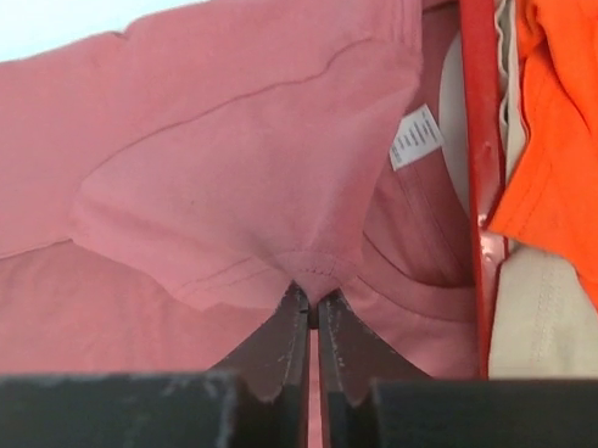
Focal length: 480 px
range to the spot at pixel (591, 54) = 20.6cm
the spot at pixel (520, 89) depth value = 20.5cm
more remote of the spot at pixel (139, 421) and the spot at pixel (431, 371) = The spot at pixel (431, 371)
the spot at pixel (481, 15) depth from viewpoint = 20.1cm
range the spot at pixel (591, 54) to the spot at pixel (419, 195) = 11.0cm
